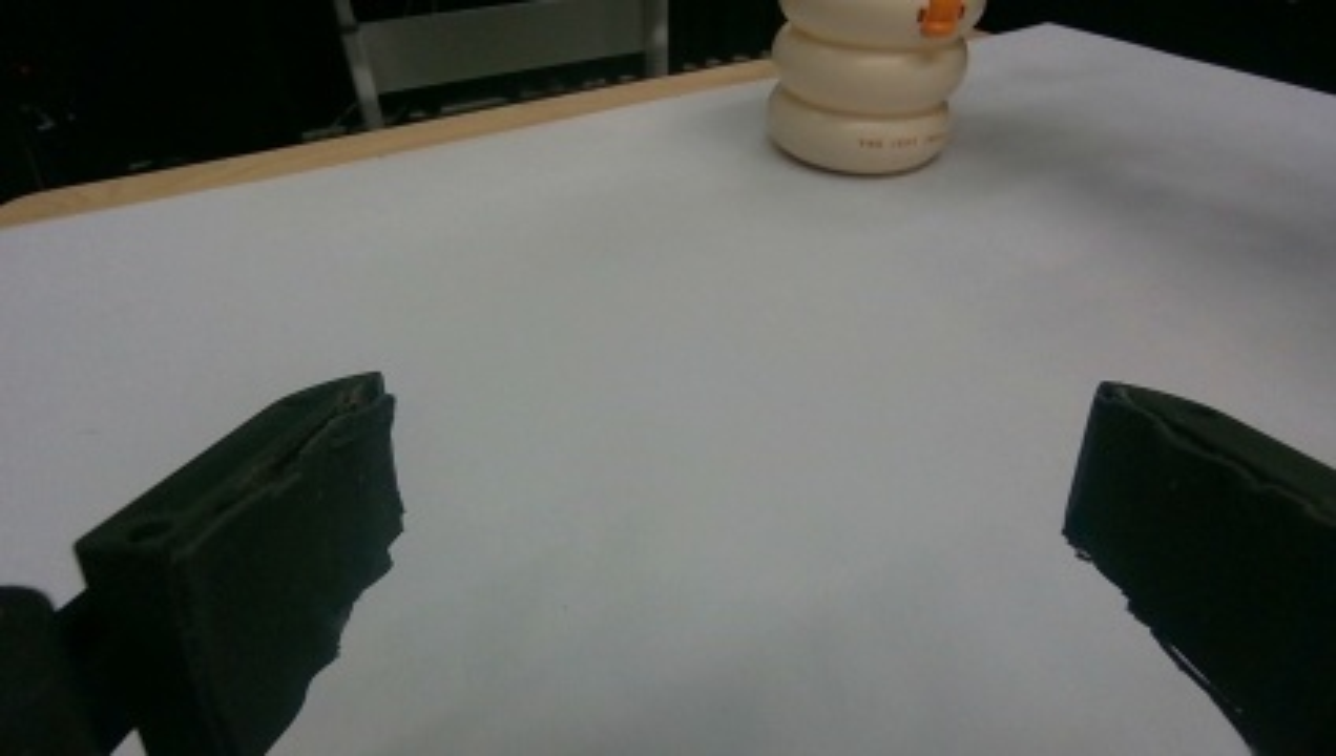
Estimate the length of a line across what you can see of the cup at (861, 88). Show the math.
True size ≈ 9.5 cm
Endpoints: (773, 88), (956, 88)
Size in the image = 956 - 773 = 183 px
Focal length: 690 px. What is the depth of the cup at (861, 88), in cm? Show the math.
Depth = focal length × true size / size in the image = 690 × 9.5 / 183 = 35.8 cm
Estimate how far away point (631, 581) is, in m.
0.183
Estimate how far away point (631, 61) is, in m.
2.066
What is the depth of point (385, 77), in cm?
156.5
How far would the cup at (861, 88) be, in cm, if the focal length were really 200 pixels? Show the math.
Depth = focal length × true size / size in the image = 200 × 9.5 / 183 = 10.4 cm
